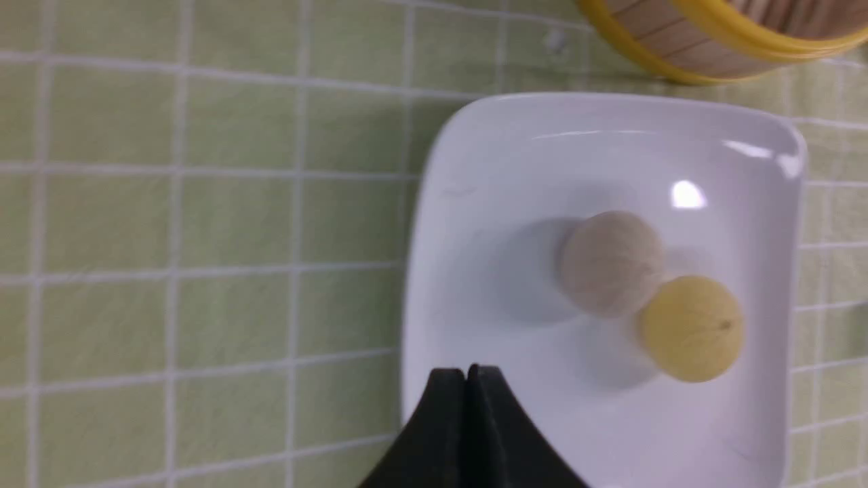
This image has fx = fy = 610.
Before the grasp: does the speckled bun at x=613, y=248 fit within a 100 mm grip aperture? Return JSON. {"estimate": true}
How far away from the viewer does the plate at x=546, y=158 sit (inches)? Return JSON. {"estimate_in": 12.1}
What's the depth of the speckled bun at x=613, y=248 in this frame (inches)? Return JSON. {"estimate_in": 11.4}
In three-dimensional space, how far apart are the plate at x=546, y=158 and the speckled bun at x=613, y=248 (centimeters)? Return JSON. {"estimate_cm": 5.6}
